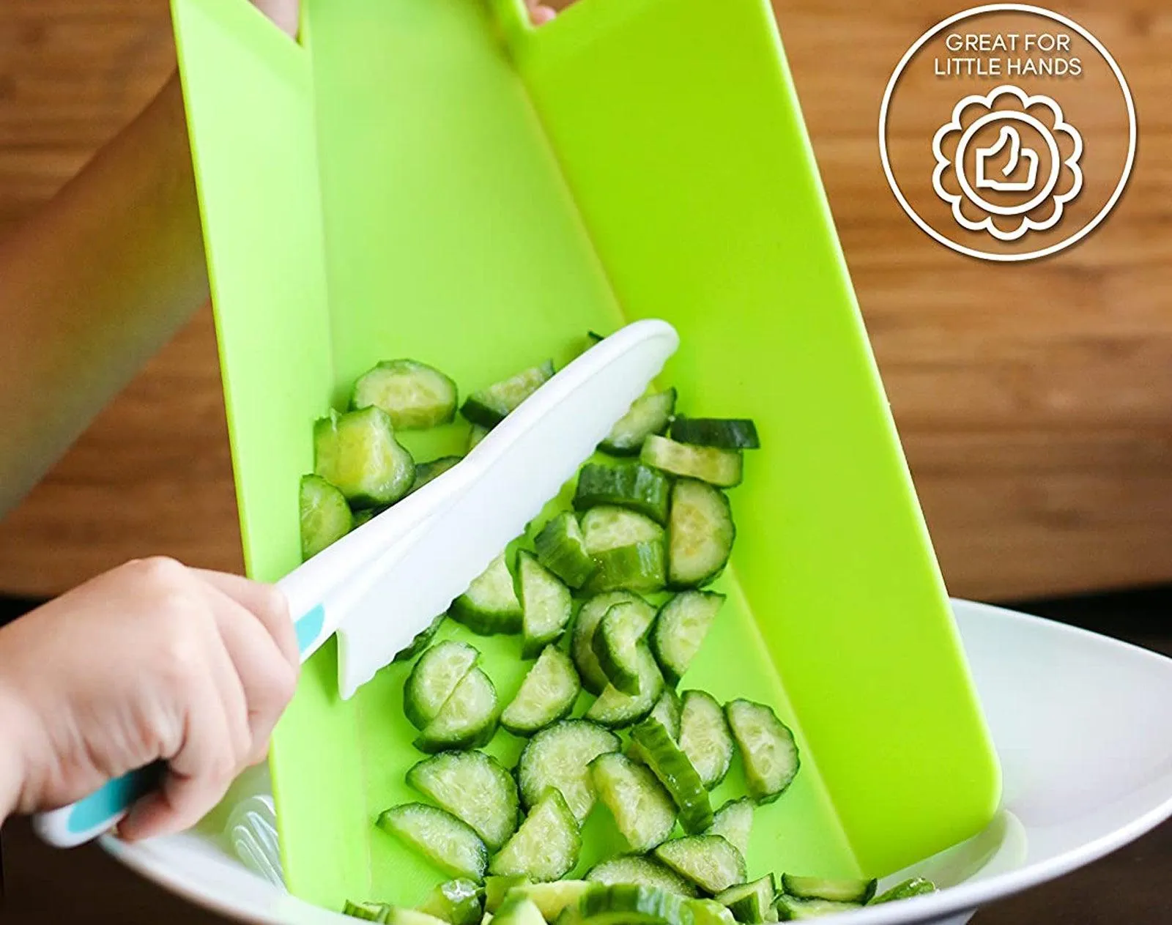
**Question:** Not the pixel distance, the real one: how far is the point at [589, 699] from the teal accent on knife handle @ [113, 800]? Give it in centimetres. No need to be exact. Just the number.
**Answer:** 27

**Question:** Compute the depth of the point at [653, 306] in camera coordinates. Give it in centimetres. No need to be exact. Just the number.
**Answer:** 87

**Question:** please estimate depth for the teal accent on knife handle @ [113, 800]
Give it in centimetres. No need to be exact. Just the number.
**Answer:** 59

